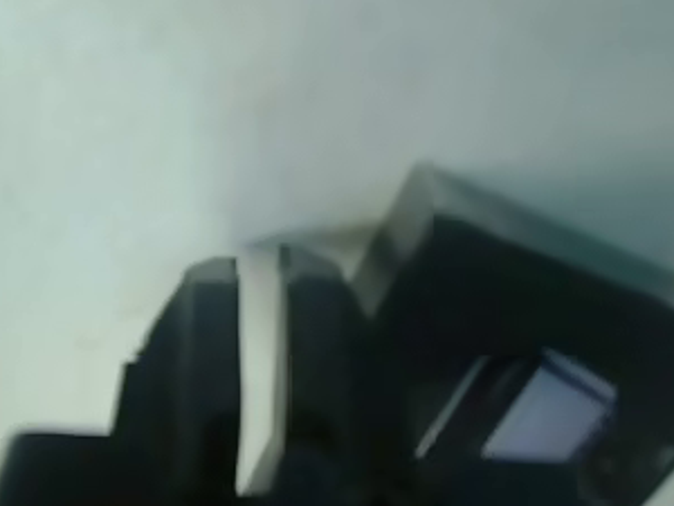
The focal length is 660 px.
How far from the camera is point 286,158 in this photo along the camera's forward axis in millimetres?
120

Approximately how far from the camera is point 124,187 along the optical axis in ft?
0.398

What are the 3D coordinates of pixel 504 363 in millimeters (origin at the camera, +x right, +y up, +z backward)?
(25, -17, -102)

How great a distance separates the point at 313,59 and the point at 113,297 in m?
0.059

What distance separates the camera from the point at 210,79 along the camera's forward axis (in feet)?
0.377

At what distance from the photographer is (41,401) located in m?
0.138

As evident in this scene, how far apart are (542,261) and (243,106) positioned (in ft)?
0.182

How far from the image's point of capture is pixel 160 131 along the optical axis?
0.118 m

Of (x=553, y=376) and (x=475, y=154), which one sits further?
(x=475, y=154)

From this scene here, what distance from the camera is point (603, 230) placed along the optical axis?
0.125 m

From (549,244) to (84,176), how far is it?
0.081 meters

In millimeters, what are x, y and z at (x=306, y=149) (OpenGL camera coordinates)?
(-6, 18, -119)

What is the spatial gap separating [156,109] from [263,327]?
0.148 feet

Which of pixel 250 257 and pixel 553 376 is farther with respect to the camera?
pixel 250 257

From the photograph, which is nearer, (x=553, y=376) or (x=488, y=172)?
(x=553, y=376)

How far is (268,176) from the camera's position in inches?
4.76

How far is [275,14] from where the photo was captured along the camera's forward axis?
11.2cm

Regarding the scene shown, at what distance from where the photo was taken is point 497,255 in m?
0.098

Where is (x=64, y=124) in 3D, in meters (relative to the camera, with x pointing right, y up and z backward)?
(-0.049, 0.023, -0.117)
